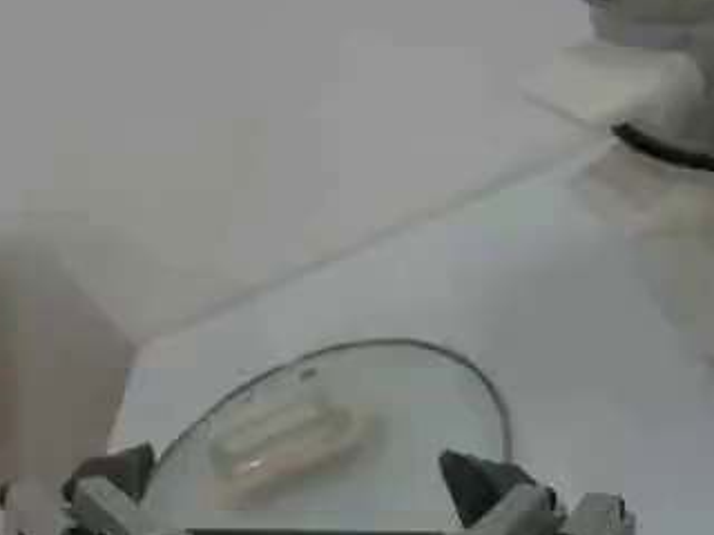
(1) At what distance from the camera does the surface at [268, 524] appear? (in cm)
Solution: The depth is 46.9 centimeters.
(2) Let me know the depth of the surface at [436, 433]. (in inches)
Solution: Somewhere near 19.0 inches.
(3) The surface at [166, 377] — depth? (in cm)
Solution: Around 71.1 centimeters.
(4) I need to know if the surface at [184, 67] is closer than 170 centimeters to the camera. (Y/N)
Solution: Y
